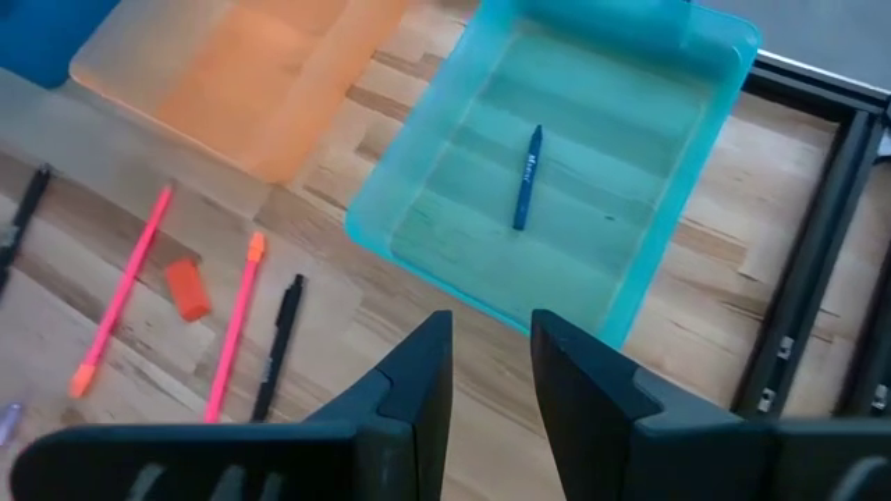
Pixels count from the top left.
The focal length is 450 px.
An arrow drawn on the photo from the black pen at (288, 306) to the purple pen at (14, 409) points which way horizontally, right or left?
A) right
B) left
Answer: B
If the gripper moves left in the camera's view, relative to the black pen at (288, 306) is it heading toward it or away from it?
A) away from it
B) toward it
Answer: B
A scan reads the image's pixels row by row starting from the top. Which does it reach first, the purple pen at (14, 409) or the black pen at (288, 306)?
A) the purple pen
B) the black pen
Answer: B
